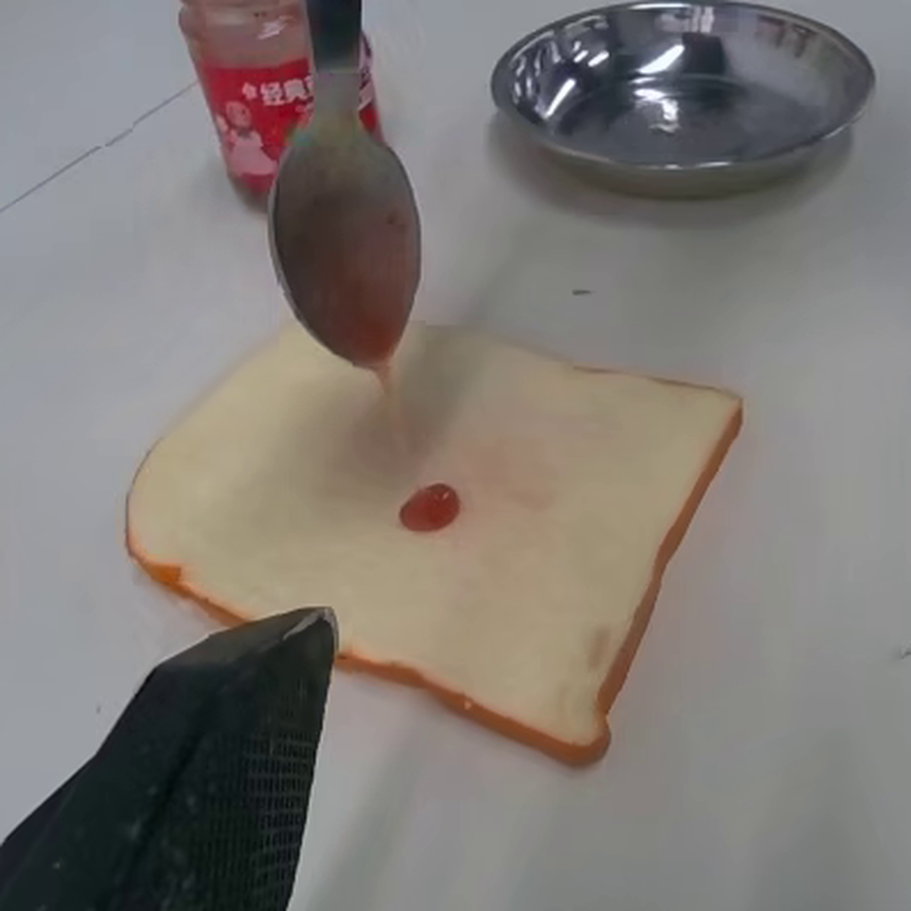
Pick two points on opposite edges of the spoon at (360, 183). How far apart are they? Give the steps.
True size ≈ 2.7 cm
Edges: (273, 183), (410, 183)
Apparent size = 410 - 273 = 137 px
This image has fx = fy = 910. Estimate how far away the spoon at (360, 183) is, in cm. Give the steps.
Depth = focal length × true size / apparent size = 910 × 2.7 / 137 = 17.9 cm
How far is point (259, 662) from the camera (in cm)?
8.1
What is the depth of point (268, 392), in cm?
26.3
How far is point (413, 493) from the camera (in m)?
0.235
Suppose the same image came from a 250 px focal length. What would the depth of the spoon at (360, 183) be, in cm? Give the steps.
Depth = focal length × true size / apparent size = 250 × 2.7 / 137 = 4.9 cm
